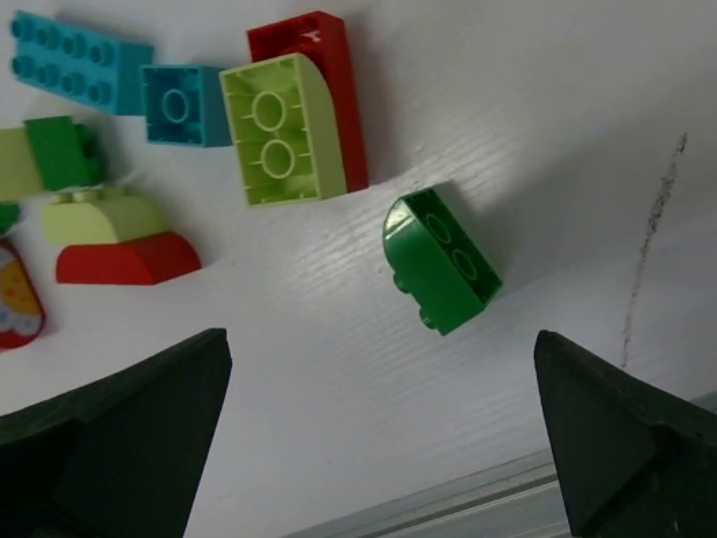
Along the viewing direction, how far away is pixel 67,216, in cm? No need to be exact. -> around 25 cm
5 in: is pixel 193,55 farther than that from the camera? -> yes
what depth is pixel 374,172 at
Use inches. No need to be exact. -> around 8 in
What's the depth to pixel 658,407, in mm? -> around 87 mm
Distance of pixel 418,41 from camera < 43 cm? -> yes
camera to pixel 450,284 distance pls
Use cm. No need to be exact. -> around 18 cm
